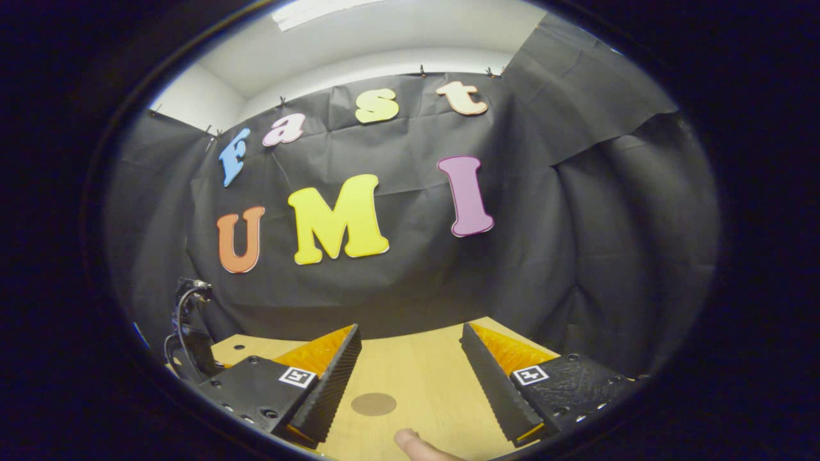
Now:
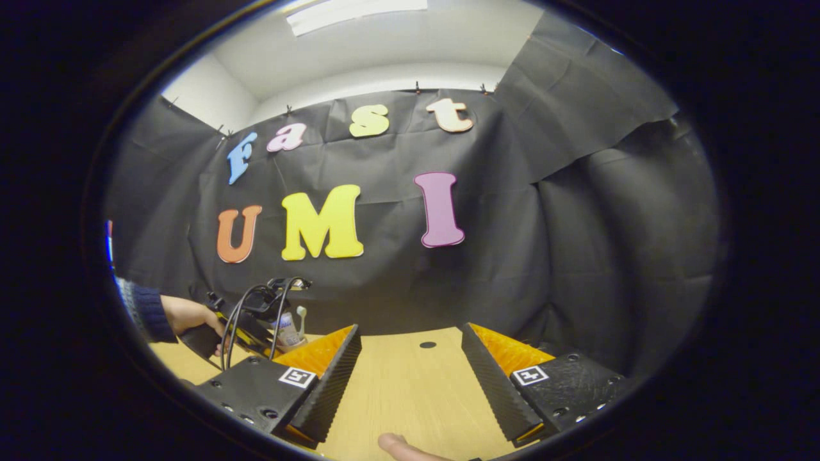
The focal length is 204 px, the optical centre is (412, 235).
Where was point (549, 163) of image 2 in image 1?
[568, 146]
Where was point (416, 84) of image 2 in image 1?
[421, 68]
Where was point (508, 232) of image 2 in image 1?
[535, 217]
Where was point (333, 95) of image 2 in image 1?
[330, 83]
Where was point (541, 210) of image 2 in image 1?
[563, 193]
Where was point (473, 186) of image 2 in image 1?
[496, 169]
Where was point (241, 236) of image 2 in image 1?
[246, 242]
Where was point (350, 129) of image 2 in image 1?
[356, 115]
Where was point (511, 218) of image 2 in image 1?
[536, 202]
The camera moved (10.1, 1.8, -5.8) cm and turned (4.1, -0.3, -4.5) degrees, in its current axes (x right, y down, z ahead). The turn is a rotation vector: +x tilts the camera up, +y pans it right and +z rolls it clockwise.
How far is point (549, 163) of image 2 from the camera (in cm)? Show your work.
Match in image 1: (568, 146)
Lens distortion: too large to triangulate
Depth by eye ≈ 63.8 cm
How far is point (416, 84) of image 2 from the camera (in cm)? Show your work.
Match in image 1: (421, 68)
Lens distortion: too large to triangulate
Depth by eye ≈ 89.1 cm
